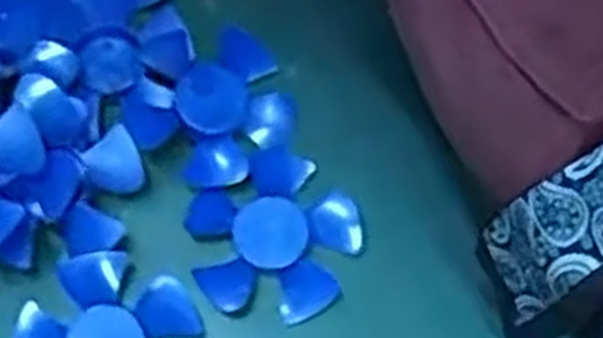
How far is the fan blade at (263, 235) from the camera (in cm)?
43.9
